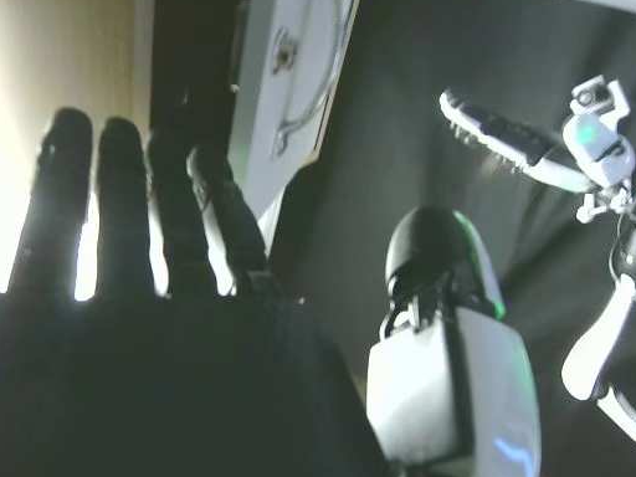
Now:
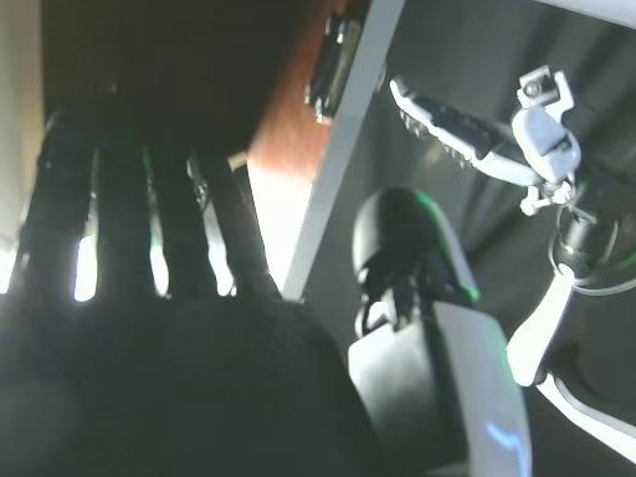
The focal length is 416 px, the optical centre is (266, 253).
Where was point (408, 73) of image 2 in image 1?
[462, 85]
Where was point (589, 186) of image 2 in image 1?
out of view
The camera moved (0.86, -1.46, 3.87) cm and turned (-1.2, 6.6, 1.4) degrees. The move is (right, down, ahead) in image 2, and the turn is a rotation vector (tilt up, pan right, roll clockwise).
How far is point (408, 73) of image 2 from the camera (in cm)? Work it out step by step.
In image 1: (462, 85)
Lens distortion: small
Without the rotation = (462, 85) rotated by (1.2, -6.6, -1.4) degrees = (404, 79)
Disparity in y = 79 - 73 = 6 px, too small to triangulate
Estimated depth ~ 94.0 cm
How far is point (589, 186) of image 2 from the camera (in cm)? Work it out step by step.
In image 1: out of view, so can't triangulate
Estimated depth ~ 49.4 cm
